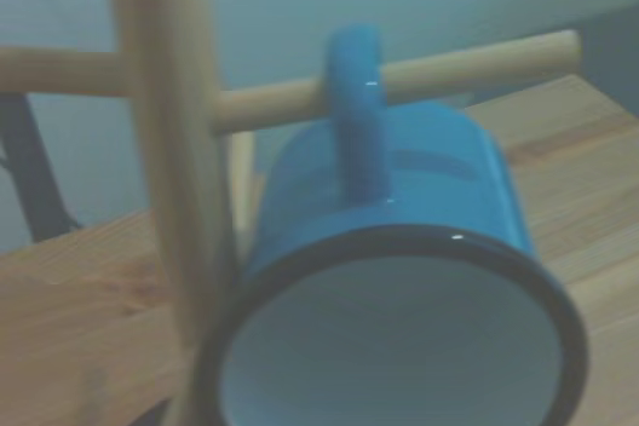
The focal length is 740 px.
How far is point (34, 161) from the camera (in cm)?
52.7
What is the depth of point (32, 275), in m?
0.43
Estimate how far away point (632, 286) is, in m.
0.41
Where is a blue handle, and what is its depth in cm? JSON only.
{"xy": [353, 85], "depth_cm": 15.5}
